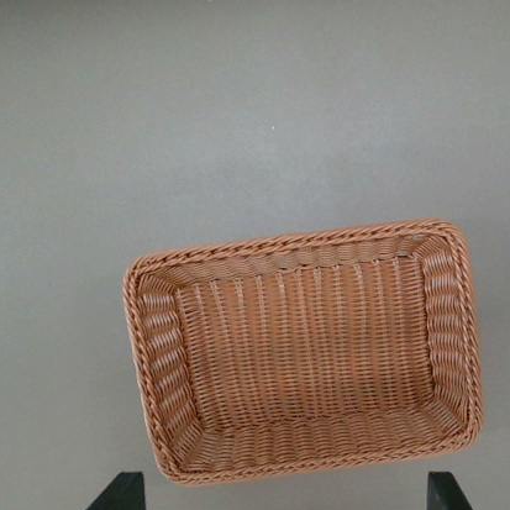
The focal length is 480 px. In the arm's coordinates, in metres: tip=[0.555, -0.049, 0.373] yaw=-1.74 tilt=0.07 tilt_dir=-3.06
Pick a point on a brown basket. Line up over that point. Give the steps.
Brown basket: at (317, 351)
Where the gripper would land: (302, 305)
Offset right in the picture ≈ 0.016 m
Offset up in the picture ≈ -0.051 m
Picture right, in the arm's axes = (cos(yaw), sin(yaw)) = (cos(-1.74), sin(-1.74)) = (-0.168, -0.986)
Picture up, in the arm's axes = (-sin(yaw), cos(yaw)) = (0.986, -0.168)
Move = offset right * picture right + offset up * picture up = 0.016 * (-0.168, -0.986) + (-0.051) * (0.986, -0.168) = (-0.053, -0.007) m
Goal = tip + move = (0.555, -0.049) + (-0.053, -0.007) = (0.502, -0.056) m
Distance to move = sqrt((-0.053)^2 + (-0.007)^2) = 0.053 m
Already lined up (within 0.02 m)? 0.053 >= 0.02, so no
